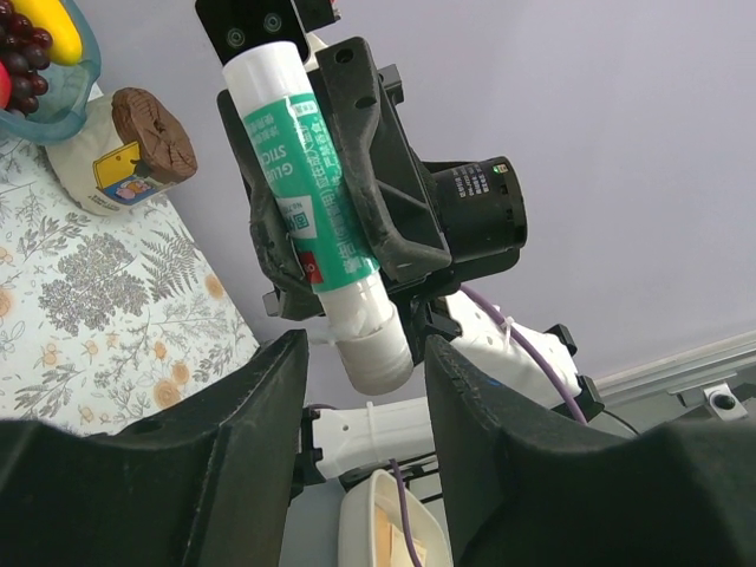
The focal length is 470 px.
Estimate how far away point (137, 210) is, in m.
0.62
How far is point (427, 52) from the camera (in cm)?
61.2
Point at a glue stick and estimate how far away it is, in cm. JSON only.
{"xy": [266, 77], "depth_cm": 10.8}
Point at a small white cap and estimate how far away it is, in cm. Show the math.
Location: (376, 359)
Edges: (344, 368), (407, 342)
Size in pixels = sqrt((407 - 344)^2 + (368 - 342)^2) = 68 px
Real size ≈ 1.9 cm
Distance = focal length * real size / size in pixels = 470 * 1.9 / 68 = 13.1 cm
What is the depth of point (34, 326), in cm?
42.1
